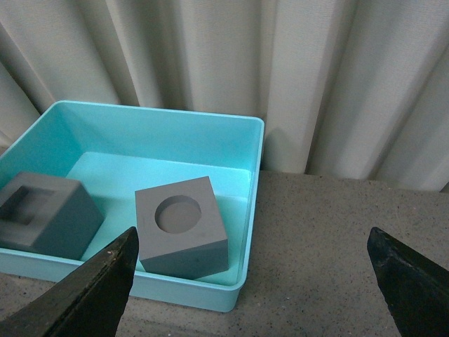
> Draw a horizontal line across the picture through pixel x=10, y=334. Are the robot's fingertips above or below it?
The robot's fingertips appear above pixel x=10, y=334 in the picture.
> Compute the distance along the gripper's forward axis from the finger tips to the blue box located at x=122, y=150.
Depth-wise, along the approach, the blue box located at x=122, y=150 lies in front of the fingers by 354 millimeters.
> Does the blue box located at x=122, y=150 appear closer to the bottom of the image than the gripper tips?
No.
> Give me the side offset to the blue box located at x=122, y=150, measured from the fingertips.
To line the gripper up with the blue box located at x=122, y=150, it needs to move 184 millimeters to the left.
